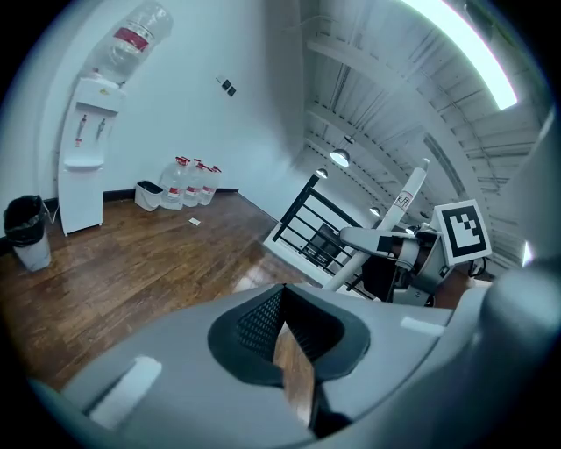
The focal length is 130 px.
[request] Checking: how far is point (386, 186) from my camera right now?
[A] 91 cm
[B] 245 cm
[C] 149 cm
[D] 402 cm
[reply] D
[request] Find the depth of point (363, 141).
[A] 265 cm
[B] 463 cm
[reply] A
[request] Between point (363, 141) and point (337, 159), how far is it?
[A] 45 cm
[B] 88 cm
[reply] B
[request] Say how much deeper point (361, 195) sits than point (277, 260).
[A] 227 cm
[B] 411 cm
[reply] B
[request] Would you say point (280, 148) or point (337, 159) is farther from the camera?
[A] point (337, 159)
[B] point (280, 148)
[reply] B
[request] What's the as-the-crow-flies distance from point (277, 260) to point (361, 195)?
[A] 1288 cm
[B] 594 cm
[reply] B
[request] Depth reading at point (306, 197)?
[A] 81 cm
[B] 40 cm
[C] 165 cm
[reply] C
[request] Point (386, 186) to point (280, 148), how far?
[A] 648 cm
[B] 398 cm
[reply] B
